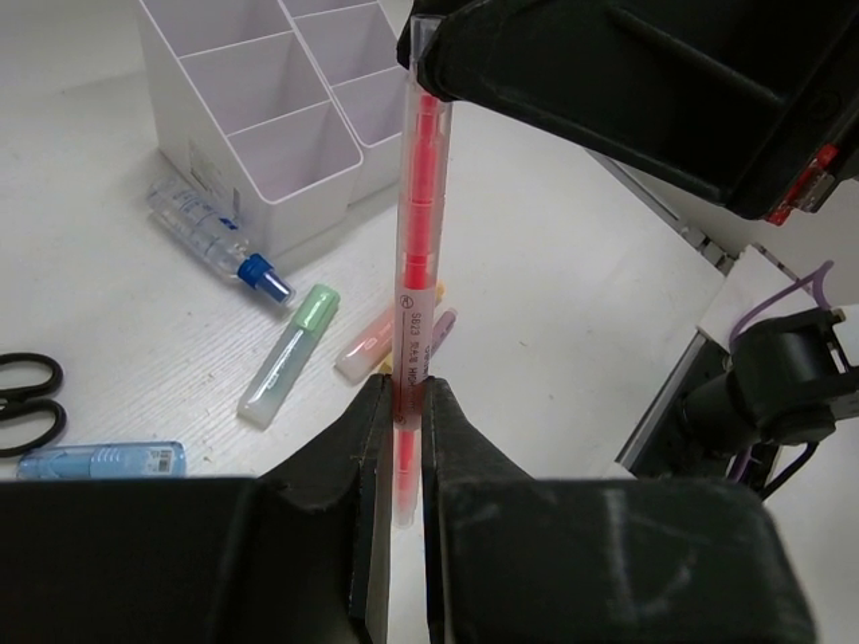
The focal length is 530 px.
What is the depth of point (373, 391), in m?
0.128
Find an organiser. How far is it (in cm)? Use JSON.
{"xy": [278, 97], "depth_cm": 42.0}
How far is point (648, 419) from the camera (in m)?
0.466
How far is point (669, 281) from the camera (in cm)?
57.3
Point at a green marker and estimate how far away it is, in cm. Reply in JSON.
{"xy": [270, 388], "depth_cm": 35.3}
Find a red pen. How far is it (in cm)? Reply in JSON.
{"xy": [427, 114], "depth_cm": 10.5}
